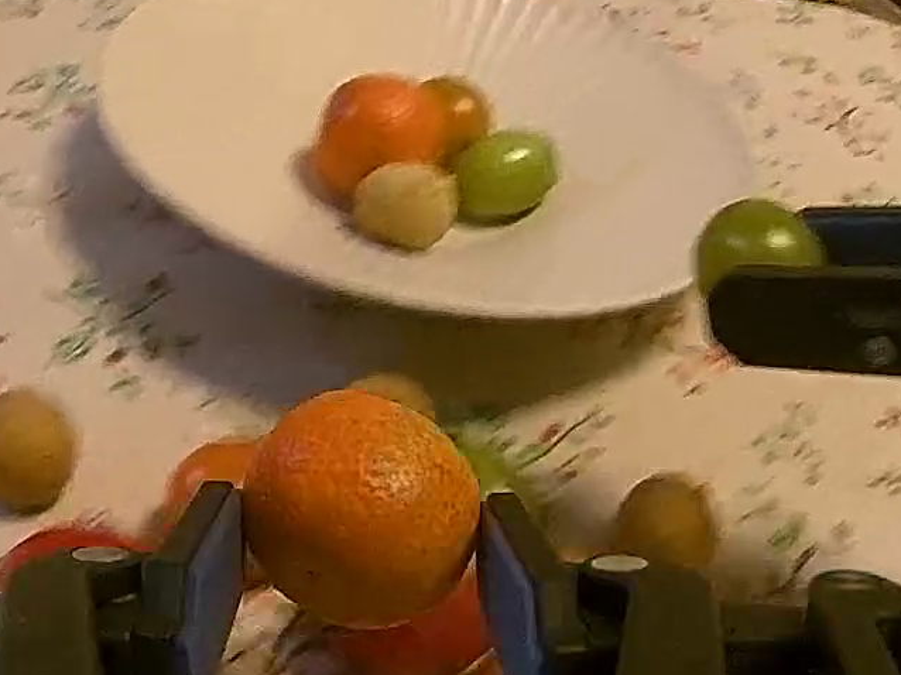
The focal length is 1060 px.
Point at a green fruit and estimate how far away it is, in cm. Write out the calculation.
Position in the image: (503, 174)
Opposite edges: (501, 132), (513, 219)
Apparent span = sqrt((513 - 501)^2 + (219 - 132)^2) = 88 px
True span ≈ 2.8 cm
Distance = focal length * true span / apparent span = 1060 * 2.8 / 88 = 33.7 cm
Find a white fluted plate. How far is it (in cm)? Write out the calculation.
Position in the image: (221, 71)
Opposite edges: (102, 81), (745, 193)
Apparent span = sqrt((745 - 102)^2 + (193 - 81)^2) = 653 px
True span ≈ 19.9 cm
Distance = focal length * true span / apparent span = 1060 * 19.9 / 653 = 32.3 cm
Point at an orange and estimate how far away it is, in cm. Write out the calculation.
Position in the image: (362, 504)
Opposite edges: (257, 451), (462, 570)
Apparent span = sqrt((462 - 257)^2 + (570 - 451)^2) = 237 px
True span ≈ 3.4 cm
Distance = focal length * true span / apparent span = 1060 * 3.4 / 237 = 15.2 cm
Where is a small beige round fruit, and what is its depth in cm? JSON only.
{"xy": [24, 441], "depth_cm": 22.4}
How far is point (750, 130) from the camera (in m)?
0.42
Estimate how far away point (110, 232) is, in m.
0.31
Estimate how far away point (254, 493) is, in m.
0.15
